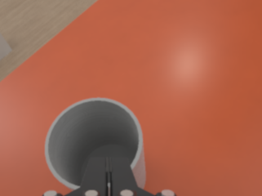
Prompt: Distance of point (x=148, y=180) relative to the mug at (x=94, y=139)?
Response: 0.082 m

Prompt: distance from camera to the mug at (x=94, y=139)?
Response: 0.284 m

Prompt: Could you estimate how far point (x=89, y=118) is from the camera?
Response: 0.244 m

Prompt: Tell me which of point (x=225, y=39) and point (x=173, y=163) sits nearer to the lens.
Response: Point (x=173, y=163)

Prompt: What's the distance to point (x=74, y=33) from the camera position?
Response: 0.439 m

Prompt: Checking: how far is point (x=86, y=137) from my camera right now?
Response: 0.270 m

